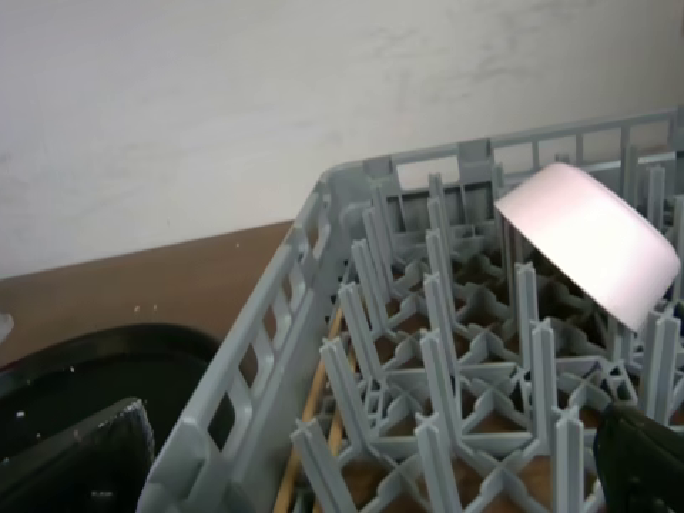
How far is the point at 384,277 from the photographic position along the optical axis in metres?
0.410

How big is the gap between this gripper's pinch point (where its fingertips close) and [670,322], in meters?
0.177

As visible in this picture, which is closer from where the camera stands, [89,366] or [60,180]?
[89,366]

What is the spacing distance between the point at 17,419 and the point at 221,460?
29.9cm

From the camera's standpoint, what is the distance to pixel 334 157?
61.7 centimetres

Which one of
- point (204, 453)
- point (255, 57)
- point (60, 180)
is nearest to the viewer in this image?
point (204, 453)

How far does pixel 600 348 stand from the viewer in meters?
0.299

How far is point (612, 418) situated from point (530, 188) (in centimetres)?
22.4

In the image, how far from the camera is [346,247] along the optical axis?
479mm

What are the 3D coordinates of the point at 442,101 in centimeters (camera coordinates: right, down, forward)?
(12.6, -19.3, 56.9)

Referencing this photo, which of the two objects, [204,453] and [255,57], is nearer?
[204,453]

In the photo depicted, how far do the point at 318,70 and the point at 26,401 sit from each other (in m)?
0.464

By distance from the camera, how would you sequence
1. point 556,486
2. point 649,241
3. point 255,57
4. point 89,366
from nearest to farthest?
point 556,486 → point 649,241 → point 89,366 → point 255,57

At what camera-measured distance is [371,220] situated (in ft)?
1.287

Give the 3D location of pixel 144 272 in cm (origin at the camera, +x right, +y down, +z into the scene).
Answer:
(-26.6, 2.2, 64.0)

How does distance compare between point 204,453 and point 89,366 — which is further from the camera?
point 89,366

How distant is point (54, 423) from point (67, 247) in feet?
1.310

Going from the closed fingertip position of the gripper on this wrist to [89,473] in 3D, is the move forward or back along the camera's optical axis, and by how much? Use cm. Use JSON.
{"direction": "back", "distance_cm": 1.7}

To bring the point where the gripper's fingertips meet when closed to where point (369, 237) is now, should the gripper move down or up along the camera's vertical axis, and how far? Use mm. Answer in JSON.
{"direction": "up", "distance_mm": 51}

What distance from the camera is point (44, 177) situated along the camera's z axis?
668mm

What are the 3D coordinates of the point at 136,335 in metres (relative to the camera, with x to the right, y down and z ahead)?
(-0.195, 0.075, 0.450)

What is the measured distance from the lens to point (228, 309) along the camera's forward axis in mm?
494

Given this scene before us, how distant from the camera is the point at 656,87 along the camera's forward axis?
535mm

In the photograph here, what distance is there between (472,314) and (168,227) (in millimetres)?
493

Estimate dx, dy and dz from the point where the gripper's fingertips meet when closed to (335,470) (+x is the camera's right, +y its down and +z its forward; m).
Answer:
(-0.008, 0.067, 0.125)

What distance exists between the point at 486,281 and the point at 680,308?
0.140m

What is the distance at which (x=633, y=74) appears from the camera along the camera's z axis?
0.532 meters
